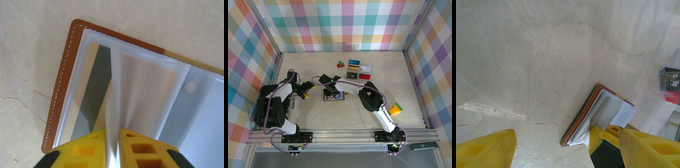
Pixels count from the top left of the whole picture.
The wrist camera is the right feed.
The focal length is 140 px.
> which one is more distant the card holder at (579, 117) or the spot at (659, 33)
the spot at (659, 33)
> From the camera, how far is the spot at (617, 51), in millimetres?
roughly 179 millimetres
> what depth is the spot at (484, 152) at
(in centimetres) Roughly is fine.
roughly 6 centimetres
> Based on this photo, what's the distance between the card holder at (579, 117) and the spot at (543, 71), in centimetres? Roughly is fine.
roughly 9 centimetres
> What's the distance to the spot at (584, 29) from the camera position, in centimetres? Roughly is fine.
roughly 13 centimetres
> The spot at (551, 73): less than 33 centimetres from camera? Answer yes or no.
yes
